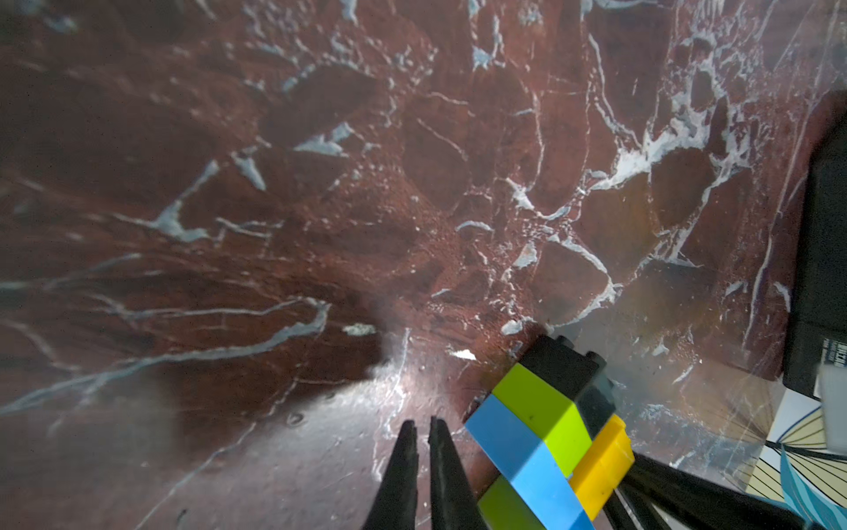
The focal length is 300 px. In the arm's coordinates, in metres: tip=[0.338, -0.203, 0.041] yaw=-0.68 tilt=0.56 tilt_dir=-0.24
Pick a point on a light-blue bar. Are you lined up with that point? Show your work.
Light-blue bar: at (519, 454)
Going straight down, the gripper lands at: (392, 390)
Error right in the image ≈ 0.042 m
Error up in the image ≈ -0.026 m
Image right, in the arm's axes = (cos(yaw), sin(yaw)) = (cos(-0.68), sin(-0.68)) = (0.778, -0.629)
Image up, in the arm's axes = (-sin(yaw), cos(yaw)) = (0.629, 0.778)
Move = error right × image right + error up × image up = 0.042 × (0.778, -0.629) + (-0.026) × (0.629, 0.778) = (0.016, -0.047) m
New position = tip + move = (0.338, -0.203) + (0.016, -0.047) = (0.354, -0.250) m
Length of the move = √(0.016² + (-0.047)²) = 0.050 m
Lined up (within 0.02 m)? 0.050 ≥ 0.02, so no
